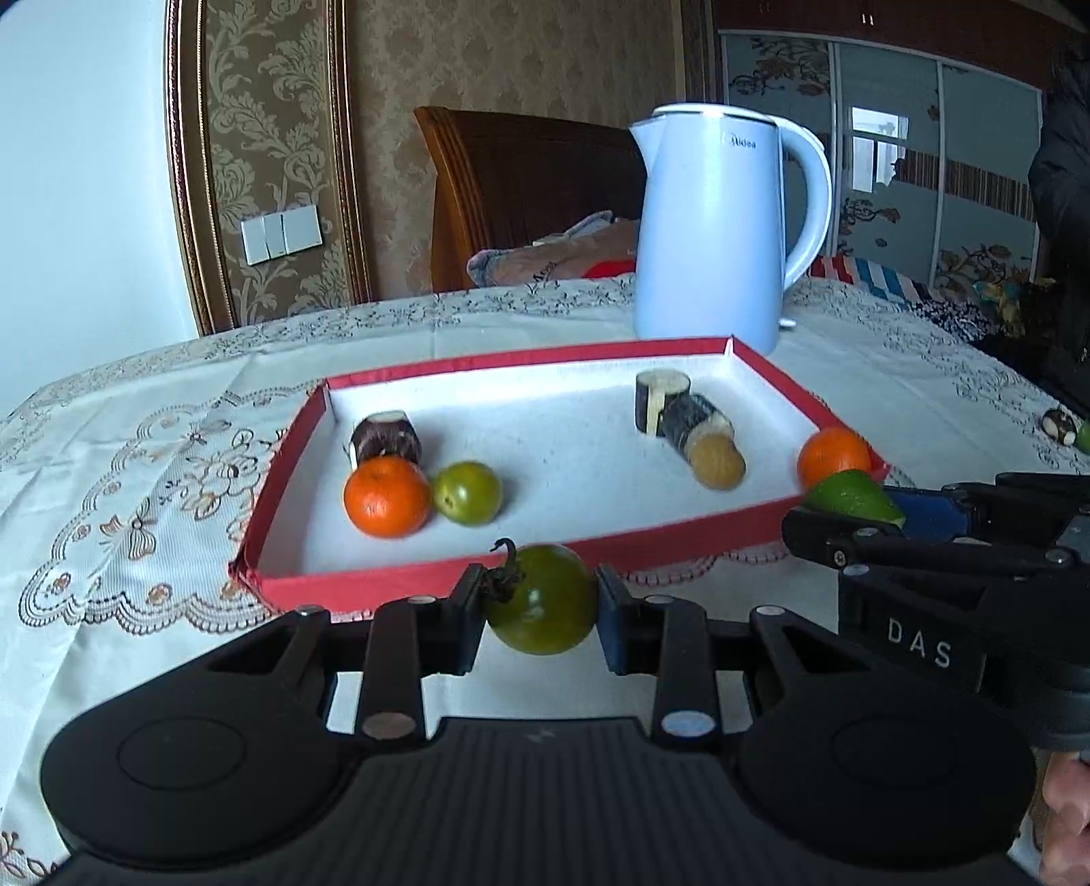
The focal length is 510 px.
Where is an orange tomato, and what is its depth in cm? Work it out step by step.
Location: (387, 493)
Edge pixels: (387, 455), (387, 538)
Size in the image = 538 − 455 = 83 px
Real size ≈ 4.1 cm
Depth = focal length × real size / size in the image = 510 × 4.1 / 83 = 25.2 cm
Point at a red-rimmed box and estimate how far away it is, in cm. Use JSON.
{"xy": [546, 416], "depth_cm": 34.4}
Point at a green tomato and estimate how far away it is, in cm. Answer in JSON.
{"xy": [543, 595], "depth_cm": 13.3}
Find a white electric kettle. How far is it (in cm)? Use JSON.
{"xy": [713, 272], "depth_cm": 41.4}
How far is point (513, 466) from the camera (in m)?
0.299
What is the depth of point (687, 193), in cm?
39.2
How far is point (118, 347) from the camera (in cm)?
70.4
